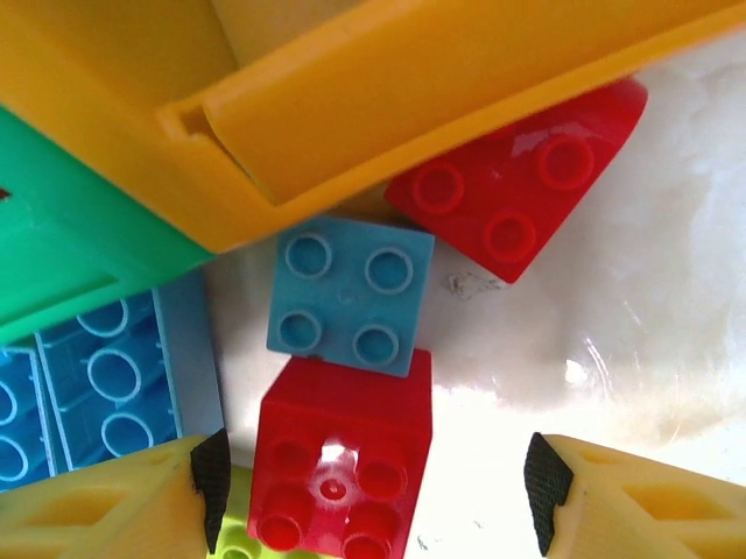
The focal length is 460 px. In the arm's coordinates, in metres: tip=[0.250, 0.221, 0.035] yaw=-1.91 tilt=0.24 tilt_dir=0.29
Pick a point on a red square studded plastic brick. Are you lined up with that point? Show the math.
Red square studded plastic brick: pixel (338, 467)
Where the gripper would land: (376, 457)
Gap right in the picture ≈ -0.005 m
Gap up in the picture ≈ 0.003 m
Picture right, in the arm's axes = (cos(yaw), sin(yaw)) = (cos(-1.91), sin(-1.91)) = (-0.333, -0.943)
Picture up, in the arm's axes = (-sin(yaw), cos(yaw)) = (0.943, -0.333)
Move = gap right × picture right + gap up × picture up = -0.005 × (-0.333, -0.943) + 0.003 × (0.943, -0.333) = (0.004, 0.004) m
Target = tip + move = (0.250, 0.221) + (0.004, 0.004) = (0.254, 0.225) m
Length of the move = √(0.004² + 0.004²) = 0.006 m
Lined up (within 0.02 m)? 0.006 < 0.02, so yes
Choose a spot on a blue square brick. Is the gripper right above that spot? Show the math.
Blue square brick: pixel (346, 294)
Where the gripper would land: (376, 457)
Gap right in the picture ≈ -0.007 m
Gap up in the picture ≈ 0.032 m
Picture right, in the arm's axes = (cos(yaw), sin(yaw)) = (cos(-1.91), sin(-1.91)) = (-0.333, -0.943)
Picture up, in the arm's axes = (-sin(yaw), cos(yaw)) = (0.943, -0.333)
Move = gap right × picture right + gap up × picture up = -0.007 × (-0.333, -0.943) + 0.032 × (0.943, -0.333) = (0.033, -0.004) m
Target = tip + move = (0.250, 0.221) + (0.033, -0.004) = (0.283, 0.217) m
Length of the move = √(0.033² + (-0.004)²) = 0.033 m
Lined up (within 0.02 m)? 0.033 ≥ 0.02, so no
